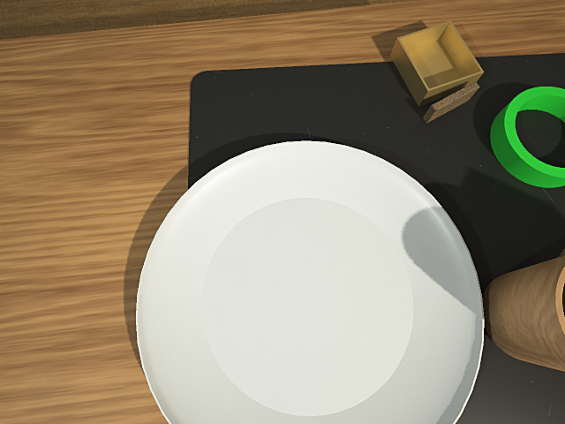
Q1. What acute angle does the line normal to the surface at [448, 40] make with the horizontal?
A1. 0 deg

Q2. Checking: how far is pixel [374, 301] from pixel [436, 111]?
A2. 7 inches

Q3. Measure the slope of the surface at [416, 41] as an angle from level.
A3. 90 deg

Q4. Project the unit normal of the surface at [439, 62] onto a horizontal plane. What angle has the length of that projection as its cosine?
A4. 90 deg

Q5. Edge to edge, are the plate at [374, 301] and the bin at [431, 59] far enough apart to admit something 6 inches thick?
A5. No

